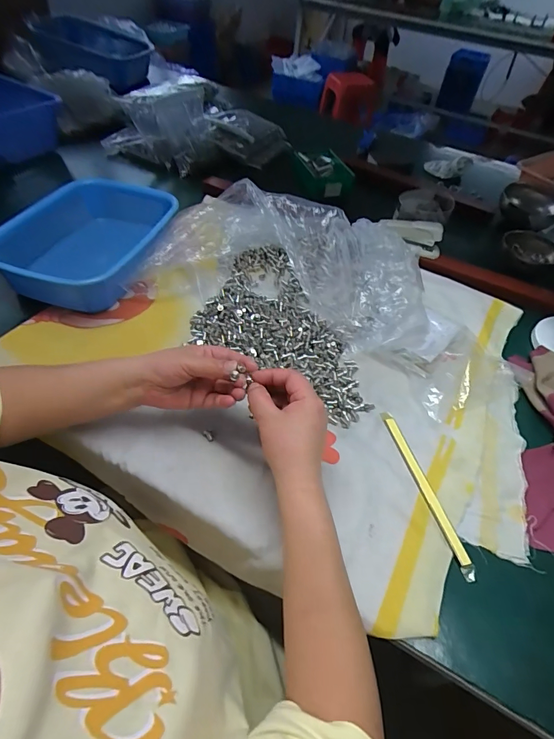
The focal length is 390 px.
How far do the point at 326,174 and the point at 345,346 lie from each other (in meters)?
0.510

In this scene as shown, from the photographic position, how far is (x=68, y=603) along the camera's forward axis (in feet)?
0.789

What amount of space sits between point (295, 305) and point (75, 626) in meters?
0.487

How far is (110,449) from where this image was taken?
0.437 metres

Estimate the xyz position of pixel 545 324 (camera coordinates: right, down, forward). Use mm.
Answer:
(432, -72, 626)

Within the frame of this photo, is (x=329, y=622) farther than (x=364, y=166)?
No

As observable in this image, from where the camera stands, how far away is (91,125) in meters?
1.042

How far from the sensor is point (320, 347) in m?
0.562

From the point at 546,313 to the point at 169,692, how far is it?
0.713m

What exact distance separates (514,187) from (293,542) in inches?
34.79

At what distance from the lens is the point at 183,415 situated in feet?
1.569

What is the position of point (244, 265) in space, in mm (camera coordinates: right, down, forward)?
(-58, -185, 691)

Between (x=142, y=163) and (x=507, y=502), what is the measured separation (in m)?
1.034

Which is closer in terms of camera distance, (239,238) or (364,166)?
(239,238)

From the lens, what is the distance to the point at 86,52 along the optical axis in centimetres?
124.2

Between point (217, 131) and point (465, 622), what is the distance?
1.106m

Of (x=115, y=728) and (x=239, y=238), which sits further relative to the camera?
(x=239, y=238)

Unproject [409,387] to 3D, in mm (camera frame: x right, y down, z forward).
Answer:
(180, 25, 530)

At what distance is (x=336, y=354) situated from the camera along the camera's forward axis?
55.9 centimetres

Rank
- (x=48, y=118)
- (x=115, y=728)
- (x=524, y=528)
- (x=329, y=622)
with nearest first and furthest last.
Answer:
1. (x=115, y=728)
2. (x=329, y=622)
3. (x=524, y=528)
4. (x=48, y=118)

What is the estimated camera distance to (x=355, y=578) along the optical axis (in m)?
0.375

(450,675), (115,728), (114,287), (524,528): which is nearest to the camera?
(115,728)

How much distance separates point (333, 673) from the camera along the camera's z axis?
276mm
